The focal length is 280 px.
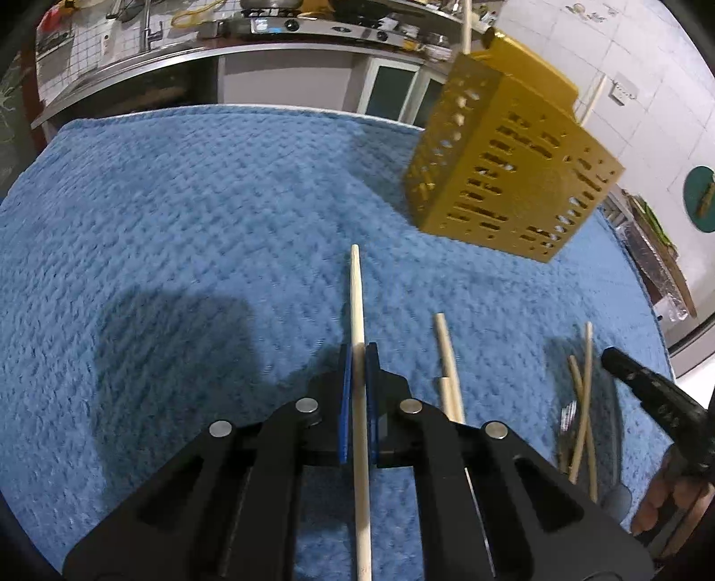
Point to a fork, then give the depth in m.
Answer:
(568,415), 0.140 m

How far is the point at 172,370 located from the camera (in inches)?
4.14

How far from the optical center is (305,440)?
0.225 ft

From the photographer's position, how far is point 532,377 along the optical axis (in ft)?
0.50

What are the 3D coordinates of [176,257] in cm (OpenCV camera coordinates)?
(-10.7, -1.6, 13.7)

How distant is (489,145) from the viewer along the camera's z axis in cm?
13.6

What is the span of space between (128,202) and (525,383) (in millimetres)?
310

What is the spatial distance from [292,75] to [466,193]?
97.3 cm

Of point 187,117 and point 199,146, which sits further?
point 187,117

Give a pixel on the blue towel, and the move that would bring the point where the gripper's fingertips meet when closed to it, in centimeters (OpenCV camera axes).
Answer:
[201, 223], offset (-10.0, -7.5, 2.4)

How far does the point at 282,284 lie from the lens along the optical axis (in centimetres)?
14.7

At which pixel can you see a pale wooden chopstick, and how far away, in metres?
[356, 294], 0.144 metres

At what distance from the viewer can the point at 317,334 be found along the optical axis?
5.36 inches

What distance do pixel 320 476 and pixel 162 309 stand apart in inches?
4.45

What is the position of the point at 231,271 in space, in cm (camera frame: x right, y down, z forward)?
(-7.0, -0.8, 14.3)

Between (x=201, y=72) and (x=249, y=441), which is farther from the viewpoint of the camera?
(x=201, y=72)

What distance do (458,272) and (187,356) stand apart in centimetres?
17.5

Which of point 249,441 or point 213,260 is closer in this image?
point 249,441

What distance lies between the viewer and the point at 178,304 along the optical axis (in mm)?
123

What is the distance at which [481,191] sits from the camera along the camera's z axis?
16.6 centimetres

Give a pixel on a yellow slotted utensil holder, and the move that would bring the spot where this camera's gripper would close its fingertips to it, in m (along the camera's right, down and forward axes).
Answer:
(513,178), offset (0.106, -0.107, 0.025)
